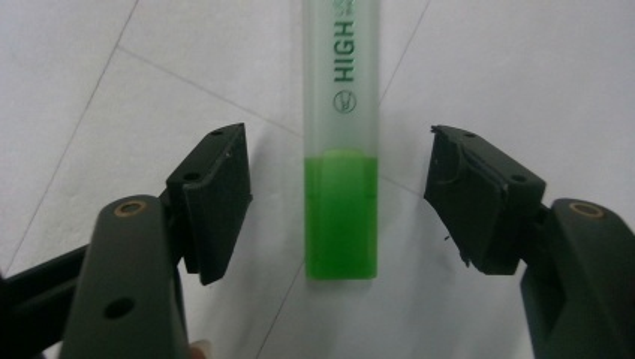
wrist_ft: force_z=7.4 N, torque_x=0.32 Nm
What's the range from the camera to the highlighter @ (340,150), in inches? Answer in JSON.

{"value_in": 4}

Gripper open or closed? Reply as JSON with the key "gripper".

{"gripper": "open"}

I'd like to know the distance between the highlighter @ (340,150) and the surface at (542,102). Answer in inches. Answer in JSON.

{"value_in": 3}

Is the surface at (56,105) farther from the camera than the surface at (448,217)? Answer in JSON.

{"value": true}

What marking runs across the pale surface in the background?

Thin, straight grey lines

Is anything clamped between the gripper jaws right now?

No, nothing's clamped

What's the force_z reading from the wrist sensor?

7.4 N

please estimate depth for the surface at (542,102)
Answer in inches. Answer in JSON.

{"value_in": 5}

